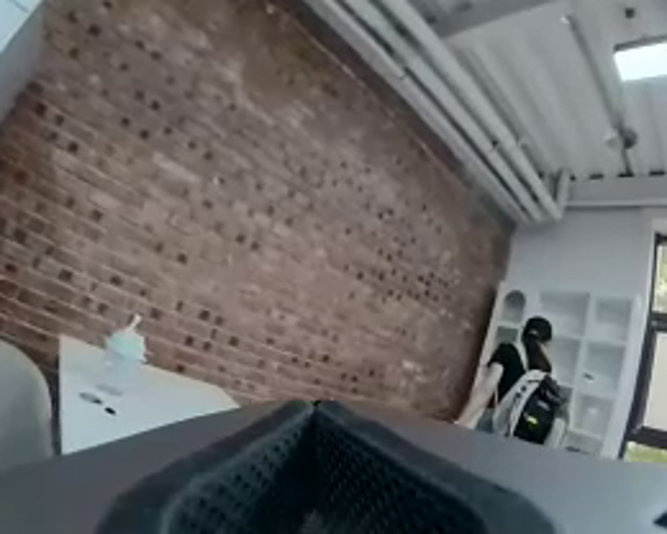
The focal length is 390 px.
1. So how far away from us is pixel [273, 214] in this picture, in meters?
About 1.693 meters from the camera.
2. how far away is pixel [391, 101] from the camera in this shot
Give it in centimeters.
It's about 212.6 centimeters away.
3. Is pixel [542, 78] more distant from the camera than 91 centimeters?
Yes
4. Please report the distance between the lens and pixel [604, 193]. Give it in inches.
Roughly 107.3 inches from the viewpoint.
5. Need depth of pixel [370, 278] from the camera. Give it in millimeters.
Estimated at 2138 millimeters.
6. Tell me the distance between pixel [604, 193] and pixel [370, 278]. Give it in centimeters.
~211.2 centimeters
